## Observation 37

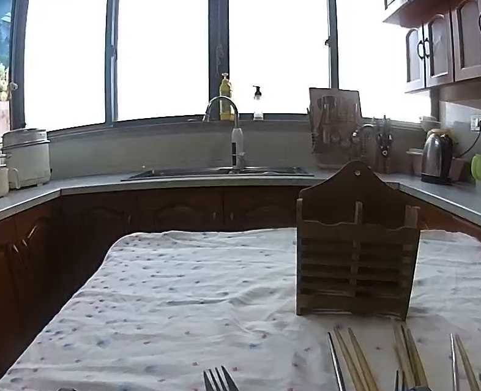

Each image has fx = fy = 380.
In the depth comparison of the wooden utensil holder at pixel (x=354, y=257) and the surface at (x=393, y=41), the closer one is the wooden utensil holder at pixel (x=354, y=257).
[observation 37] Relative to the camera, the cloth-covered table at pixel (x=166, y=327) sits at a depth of 0.41 m.
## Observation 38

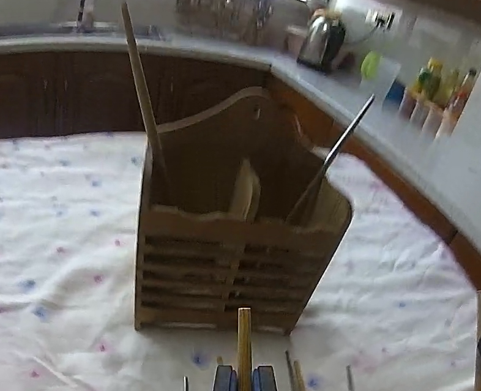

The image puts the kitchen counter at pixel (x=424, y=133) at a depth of 1.04 m.
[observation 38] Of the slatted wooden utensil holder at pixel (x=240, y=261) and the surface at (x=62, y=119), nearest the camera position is the slatted wooden utensil holder at pixel (x=240, y=261).
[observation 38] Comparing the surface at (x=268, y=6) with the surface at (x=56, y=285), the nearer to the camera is the surface at (x=56, y=285).
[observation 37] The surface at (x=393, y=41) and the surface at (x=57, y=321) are 2.34 m apart.
